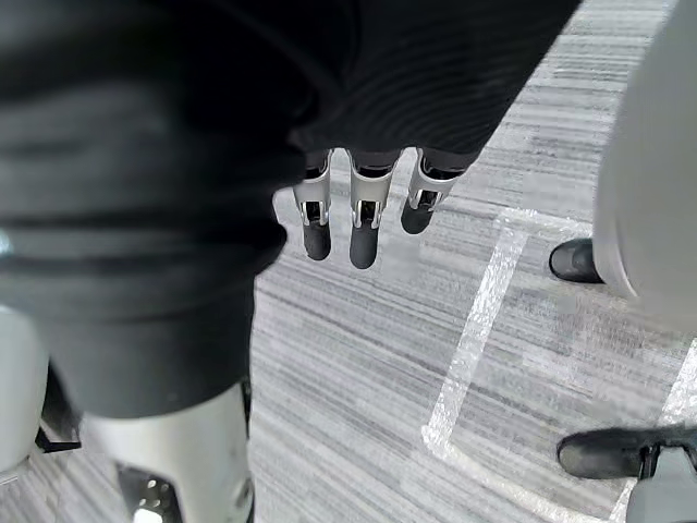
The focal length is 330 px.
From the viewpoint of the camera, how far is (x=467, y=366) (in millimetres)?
550

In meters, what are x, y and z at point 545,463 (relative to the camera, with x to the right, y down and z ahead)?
(0.313, 0.286, 0.494)

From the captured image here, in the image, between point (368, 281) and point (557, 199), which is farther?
point (368, 281)

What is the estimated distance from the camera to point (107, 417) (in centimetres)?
5.0

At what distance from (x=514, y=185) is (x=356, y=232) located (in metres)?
0.430

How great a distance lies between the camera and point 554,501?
1.599ft

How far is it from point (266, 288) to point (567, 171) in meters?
0.606

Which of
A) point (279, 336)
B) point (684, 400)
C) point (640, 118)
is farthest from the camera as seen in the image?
point (279, 336)

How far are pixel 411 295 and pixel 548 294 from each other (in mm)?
214

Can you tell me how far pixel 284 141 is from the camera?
52mm

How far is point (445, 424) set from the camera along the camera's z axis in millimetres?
563

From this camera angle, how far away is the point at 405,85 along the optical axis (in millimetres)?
62

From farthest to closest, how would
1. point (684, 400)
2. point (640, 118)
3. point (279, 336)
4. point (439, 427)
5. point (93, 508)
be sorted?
point (93, 508), point (279, 336), point (439, 427), point (684, 400), point (640, 118)

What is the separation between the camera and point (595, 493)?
464mm

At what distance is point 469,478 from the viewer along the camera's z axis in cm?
54.1

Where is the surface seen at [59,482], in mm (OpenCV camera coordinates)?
(-1027, 757, 1175)

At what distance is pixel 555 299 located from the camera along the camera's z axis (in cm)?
49.8

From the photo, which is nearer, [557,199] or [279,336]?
[557,199]

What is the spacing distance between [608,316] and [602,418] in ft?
0.480

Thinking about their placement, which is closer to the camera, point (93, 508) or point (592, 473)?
point (592, 473)

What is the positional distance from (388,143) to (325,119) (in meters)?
0.024

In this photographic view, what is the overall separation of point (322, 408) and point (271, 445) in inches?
6.71

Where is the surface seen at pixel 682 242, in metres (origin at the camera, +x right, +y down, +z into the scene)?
(0.154, -0.015, 0.143)
